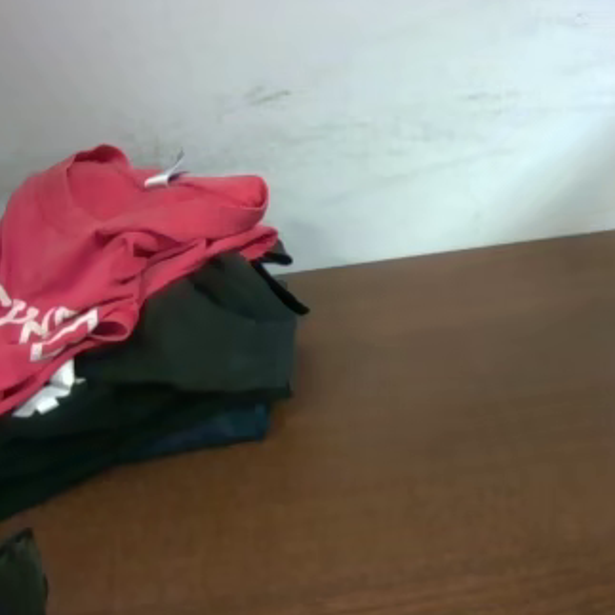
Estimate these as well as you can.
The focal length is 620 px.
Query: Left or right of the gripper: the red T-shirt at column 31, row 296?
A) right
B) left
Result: B
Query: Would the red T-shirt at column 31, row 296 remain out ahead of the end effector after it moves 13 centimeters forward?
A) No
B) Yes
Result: B
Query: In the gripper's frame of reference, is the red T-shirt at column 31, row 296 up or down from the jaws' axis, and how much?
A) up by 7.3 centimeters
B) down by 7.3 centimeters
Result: B
